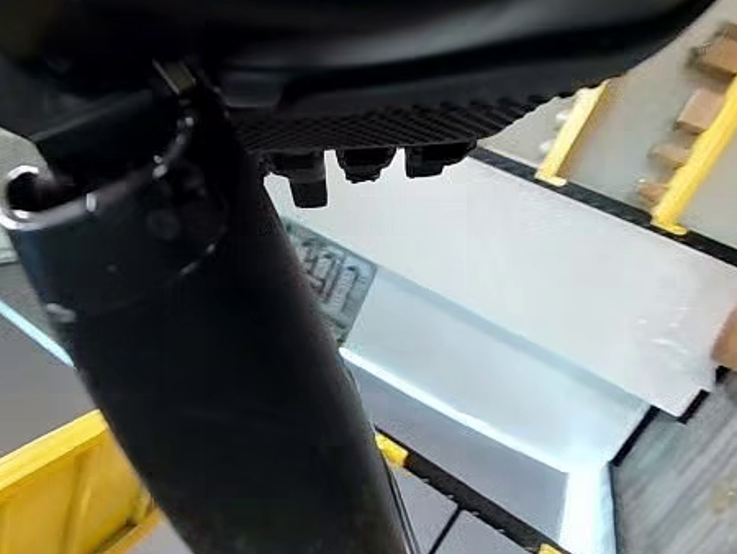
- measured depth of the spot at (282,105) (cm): 5.7
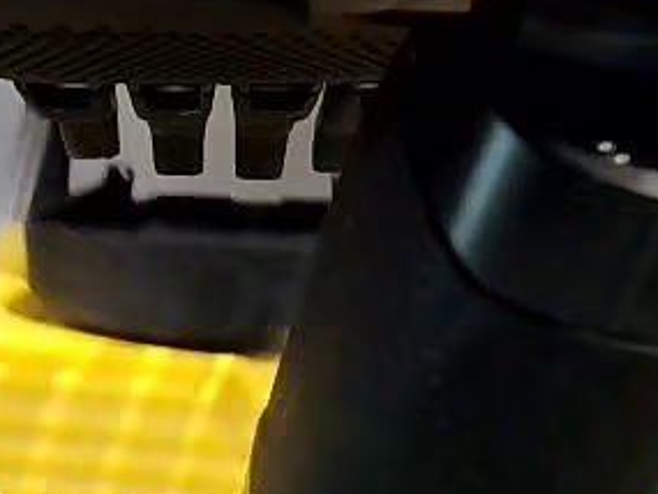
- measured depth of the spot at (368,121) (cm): 7.7
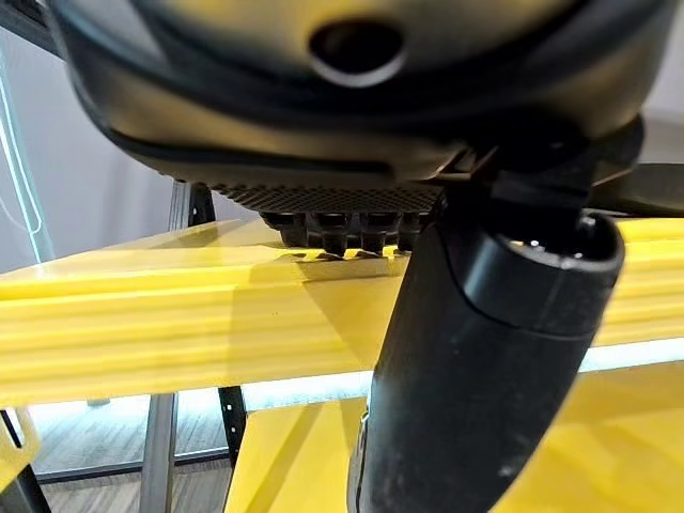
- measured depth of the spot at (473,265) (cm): 6.4
